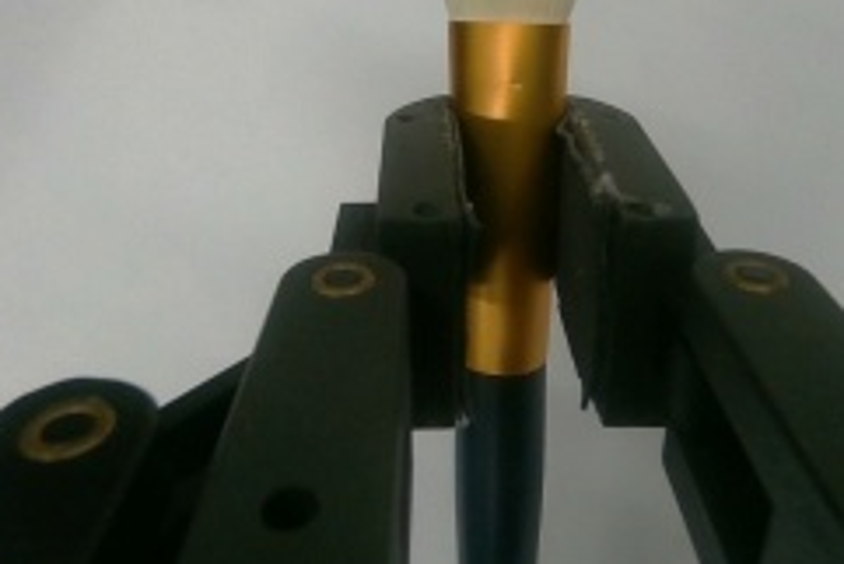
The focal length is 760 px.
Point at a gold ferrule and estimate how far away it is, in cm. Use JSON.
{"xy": [506, 54], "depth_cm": 9.5}
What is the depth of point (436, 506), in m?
0.17
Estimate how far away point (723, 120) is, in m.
0.16
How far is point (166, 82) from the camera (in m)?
0.21
